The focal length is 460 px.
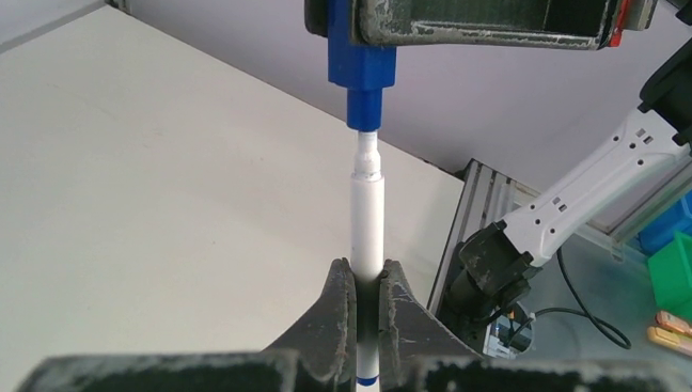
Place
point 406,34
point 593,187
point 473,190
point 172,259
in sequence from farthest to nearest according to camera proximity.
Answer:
point 473,190
point 172,259
point 593,187
point 406,34

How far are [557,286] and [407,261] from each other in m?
0.252

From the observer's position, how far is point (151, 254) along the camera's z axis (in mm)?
552

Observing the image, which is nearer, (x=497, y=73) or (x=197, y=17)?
(x=497, y=73)

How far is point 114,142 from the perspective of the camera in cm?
65.0

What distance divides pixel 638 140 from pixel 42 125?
0.722m

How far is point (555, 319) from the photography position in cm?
64.6

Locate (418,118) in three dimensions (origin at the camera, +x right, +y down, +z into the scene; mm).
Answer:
(132, -140, 829)

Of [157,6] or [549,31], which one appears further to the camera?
[157,6]

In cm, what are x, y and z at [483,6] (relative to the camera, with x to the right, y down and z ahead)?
(3.4, -4.7, 11.3)

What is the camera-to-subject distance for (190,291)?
1.758 ft

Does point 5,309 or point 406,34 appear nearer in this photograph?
point 406,34

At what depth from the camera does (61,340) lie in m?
0.466

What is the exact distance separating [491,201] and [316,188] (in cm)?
30.8

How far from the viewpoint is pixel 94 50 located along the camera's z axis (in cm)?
76.4

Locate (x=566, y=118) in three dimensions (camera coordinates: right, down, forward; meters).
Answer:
(0.362, -0.128, 0.732)

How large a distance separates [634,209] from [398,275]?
809 mm

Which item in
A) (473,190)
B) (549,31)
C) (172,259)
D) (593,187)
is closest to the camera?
(549,31)

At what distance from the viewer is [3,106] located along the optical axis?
2.104 ft

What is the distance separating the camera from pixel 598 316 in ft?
2.201

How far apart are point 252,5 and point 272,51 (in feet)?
0.269

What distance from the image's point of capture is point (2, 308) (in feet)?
1.551

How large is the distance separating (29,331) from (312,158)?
0.421 metres
